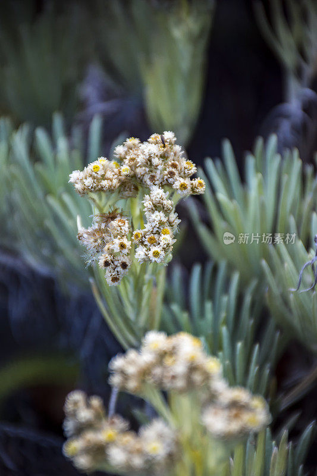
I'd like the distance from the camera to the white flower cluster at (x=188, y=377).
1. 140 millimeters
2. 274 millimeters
2.

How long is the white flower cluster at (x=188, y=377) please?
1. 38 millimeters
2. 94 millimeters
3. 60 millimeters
3.

